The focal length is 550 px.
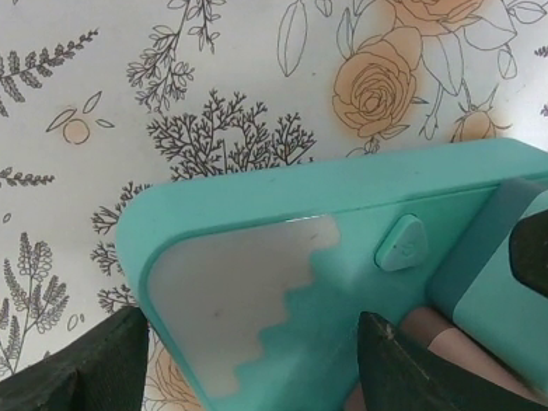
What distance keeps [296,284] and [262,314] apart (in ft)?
0.037

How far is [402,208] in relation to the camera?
138 millimetres

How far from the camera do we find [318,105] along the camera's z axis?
17.2cm

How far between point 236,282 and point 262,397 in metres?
0.041

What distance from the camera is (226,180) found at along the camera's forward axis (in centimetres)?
13.6

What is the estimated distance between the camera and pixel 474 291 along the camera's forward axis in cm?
14.1

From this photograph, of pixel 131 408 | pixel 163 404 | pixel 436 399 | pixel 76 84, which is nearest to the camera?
pixel 436 399

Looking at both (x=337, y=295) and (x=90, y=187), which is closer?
(x=337, y=295)

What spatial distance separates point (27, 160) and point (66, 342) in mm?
61

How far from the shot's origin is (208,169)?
170mm

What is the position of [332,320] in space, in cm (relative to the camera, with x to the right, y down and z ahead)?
(1.6, 3.1, 14.6)

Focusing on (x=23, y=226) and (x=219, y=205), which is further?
(x=23, y=226)

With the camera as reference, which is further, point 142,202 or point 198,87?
point 198,87

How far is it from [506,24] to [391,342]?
0.117 m

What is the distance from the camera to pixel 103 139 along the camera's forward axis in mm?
161

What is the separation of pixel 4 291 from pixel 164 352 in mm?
56

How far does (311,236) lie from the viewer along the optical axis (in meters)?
0.131

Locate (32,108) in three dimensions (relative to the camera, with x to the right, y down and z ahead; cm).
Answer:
(-6.8, -2.7, 15.4)

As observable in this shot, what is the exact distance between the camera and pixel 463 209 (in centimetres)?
14.6

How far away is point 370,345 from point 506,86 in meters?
0.105

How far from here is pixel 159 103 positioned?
16.1 centimetres

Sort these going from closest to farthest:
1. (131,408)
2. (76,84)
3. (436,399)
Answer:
(436,399), (131,408), (76,84)

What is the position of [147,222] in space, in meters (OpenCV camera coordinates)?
(-0.028, 0.004, 0.122)
